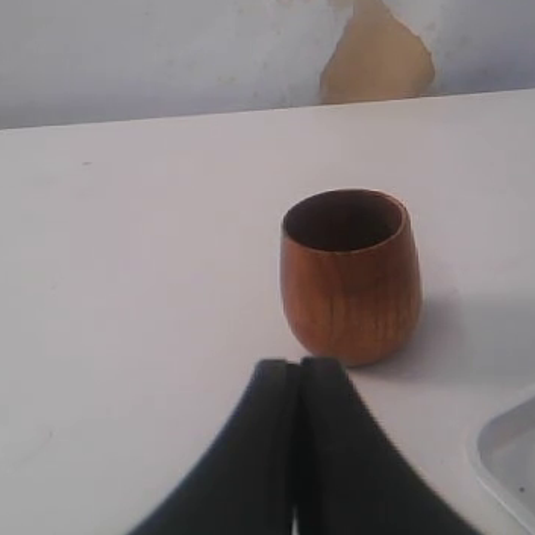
| the wooden cup at (350, 264) aperture needed | 7.2 centimeters. |
